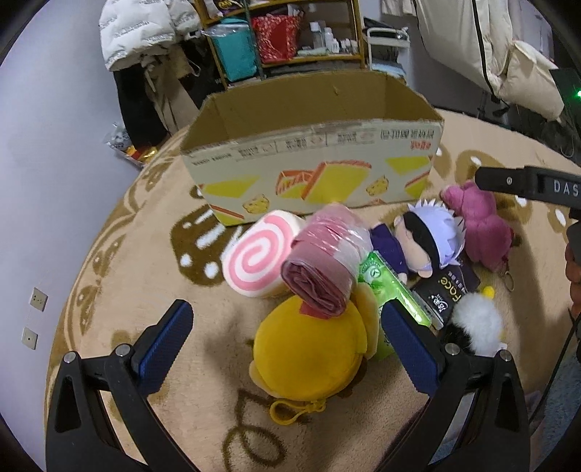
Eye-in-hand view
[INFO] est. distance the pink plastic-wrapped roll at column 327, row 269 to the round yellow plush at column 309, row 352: 2.2 in.
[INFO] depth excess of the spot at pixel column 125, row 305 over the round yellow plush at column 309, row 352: 3.6 in.
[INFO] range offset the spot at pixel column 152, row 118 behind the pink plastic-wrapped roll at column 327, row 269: 27.6 in.
